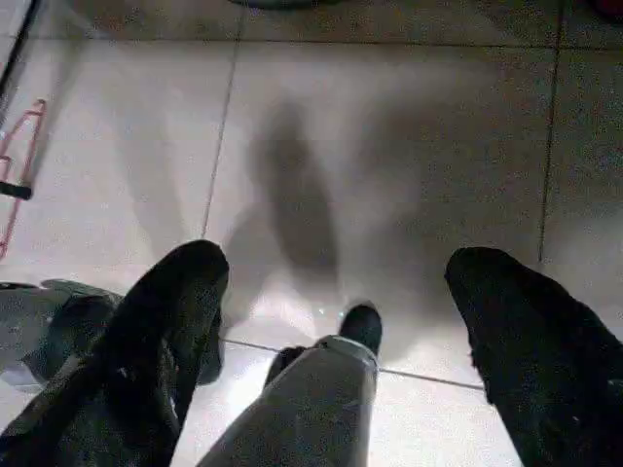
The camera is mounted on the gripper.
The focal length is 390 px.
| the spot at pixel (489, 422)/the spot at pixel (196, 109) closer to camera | The spot at pixel (489, 422) |
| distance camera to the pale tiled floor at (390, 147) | 25 in |
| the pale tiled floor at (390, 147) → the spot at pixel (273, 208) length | 9 in |
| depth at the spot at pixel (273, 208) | 26 in |
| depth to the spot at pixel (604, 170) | 22 in |
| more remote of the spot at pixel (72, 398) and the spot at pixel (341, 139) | The spot at pixel (341, 139) |
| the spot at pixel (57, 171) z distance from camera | 30 in |
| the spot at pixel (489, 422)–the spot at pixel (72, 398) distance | 24 in |
